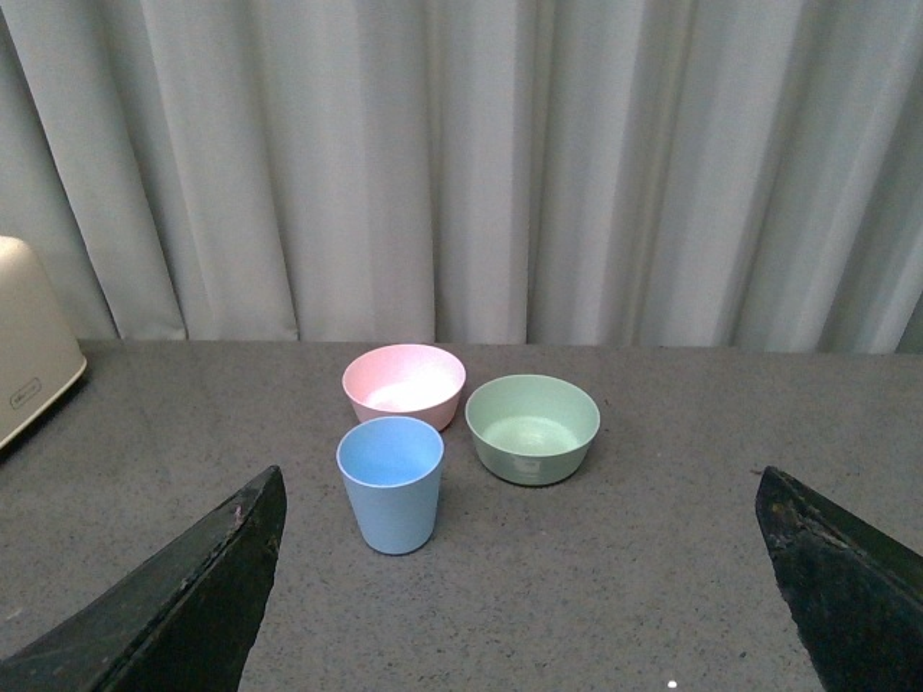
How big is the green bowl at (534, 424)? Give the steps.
Physical span ~ 11.3 cm
Edges: (472, 430), (597, 430)
Span in pixels = 597 - 472 = 125 px
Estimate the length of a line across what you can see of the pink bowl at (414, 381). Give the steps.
Physical span ~ 11.7 cm
Edges: (342, 378), (460, 389)
Span in pixels = sqrt((460 - 342)**2 + (389 - 378)**2) = 119 px
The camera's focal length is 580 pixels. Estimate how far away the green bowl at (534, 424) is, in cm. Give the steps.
Depth = focal length * physical span / span in pixels = 580 * 11.3 / 125 = 52.4 cm
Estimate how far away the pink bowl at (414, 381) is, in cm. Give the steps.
Depth = focal length * physical span / span in pixels = 580 * 11.7 / 119 = 57.0 cm
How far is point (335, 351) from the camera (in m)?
0.698
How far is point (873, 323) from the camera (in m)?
0.709
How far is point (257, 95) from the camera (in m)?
0.577
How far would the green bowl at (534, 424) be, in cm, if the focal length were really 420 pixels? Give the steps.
Depth = focal length * physical span / span in pixels = 420 * 11.3 / 125 = 38.0 cm
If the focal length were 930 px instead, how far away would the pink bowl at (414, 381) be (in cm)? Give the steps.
Depth = focal length * physical span / span in pixels = 930 * 11.7 / 119 = 91.4 cm
